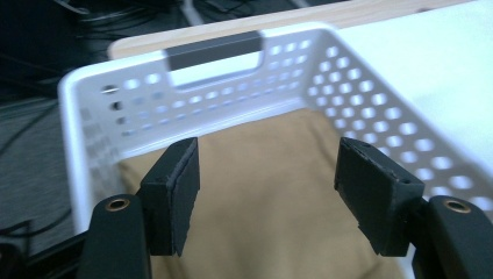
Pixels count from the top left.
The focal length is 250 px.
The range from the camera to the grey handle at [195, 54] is 18 cm.
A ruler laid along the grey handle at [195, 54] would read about 7 cm.
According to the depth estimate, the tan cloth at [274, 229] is 18 cm from the camera.
